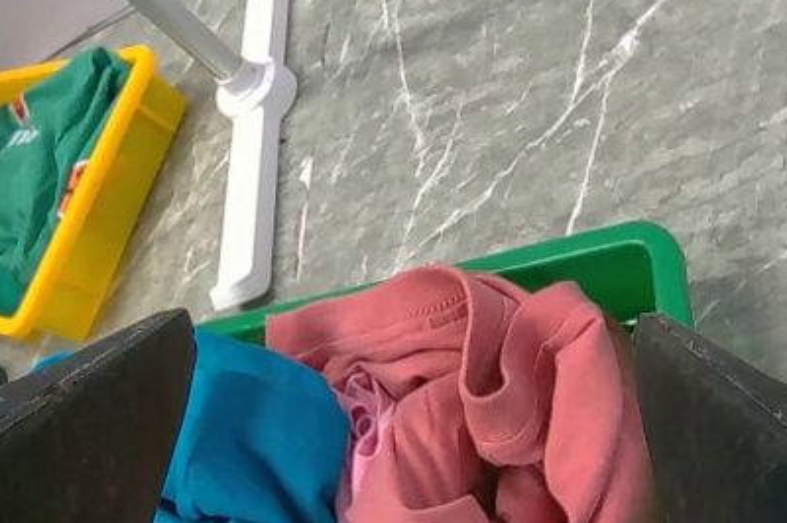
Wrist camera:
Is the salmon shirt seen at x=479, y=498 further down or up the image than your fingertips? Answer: Down
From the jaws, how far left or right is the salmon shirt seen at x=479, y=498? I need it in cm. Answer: Right 2.1 centimeters
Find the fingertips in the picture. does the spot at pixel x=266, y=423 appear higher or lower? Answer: Lower
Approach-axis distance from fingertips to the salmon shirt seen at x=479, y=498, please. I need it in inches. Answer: 1.2 inches
